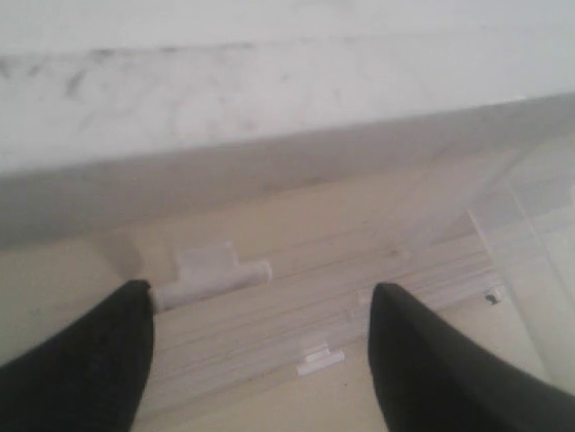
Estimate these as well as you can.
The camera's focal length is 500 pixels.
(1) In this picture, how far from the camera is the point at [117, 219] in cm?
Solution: roughly 7.1 centimetres
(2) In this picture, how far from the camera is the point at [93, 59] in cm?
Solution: roughly 6.5 centimetres
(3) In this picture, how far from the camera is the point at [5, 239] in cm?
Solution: roughly 6.5 centimetres
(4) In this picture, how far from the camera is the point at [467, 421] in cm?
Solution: roughly 7.3 centimetres
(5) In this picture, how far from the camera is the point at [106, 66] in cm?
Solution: roughly 6.5 centimetres
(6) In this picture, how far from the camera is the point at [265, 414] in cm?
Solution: roughly 29.7 centimetres
